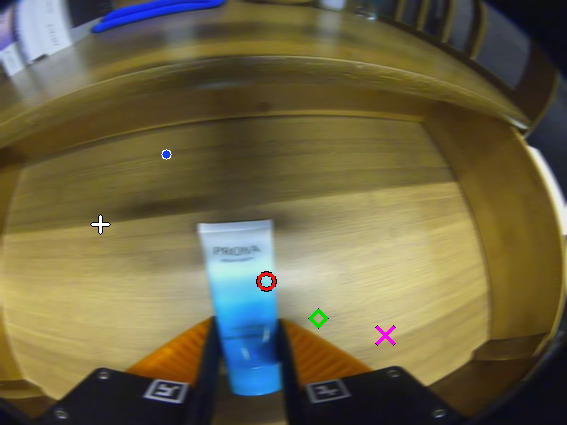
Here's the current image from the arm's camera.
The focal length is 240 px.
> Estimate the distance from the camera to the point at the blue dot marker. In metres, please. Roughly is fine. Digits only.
0.18
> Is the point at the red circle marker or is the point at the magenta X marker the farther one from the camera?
point at the magenta X marker
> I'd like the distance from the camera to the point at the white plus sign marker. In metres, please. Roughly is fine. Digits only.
0.15
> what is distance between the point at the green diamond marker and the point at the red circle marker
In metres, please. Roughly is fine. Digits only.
0.06
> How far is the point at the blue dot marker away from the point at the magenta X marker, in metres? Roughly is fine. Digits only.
0.24
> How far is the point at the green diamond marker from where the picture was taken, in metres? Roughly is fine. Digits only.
0.15
